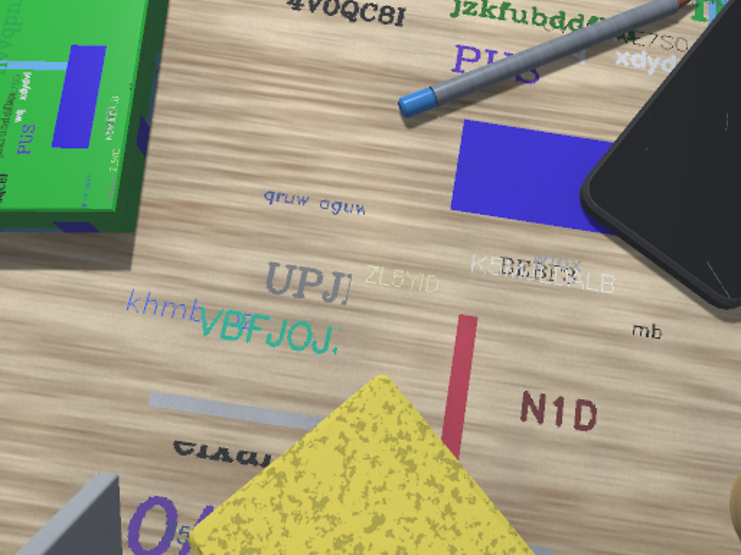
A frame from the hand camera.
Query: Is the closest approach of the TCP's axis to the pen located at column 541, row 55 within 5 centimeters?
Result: no
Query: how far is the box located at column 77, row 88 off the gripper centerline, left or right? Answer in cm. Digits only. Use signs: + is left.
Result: +13.0
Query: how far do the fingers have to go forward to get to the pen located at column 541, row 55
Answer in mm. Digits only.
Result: 188
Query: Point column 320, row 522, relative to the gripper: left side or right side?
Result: left
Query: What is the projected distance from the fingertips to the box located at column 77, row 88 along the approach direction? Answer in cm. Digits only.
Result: 15.2
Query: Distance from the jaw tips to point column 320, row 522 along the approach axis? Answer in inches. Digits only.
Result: 3.3
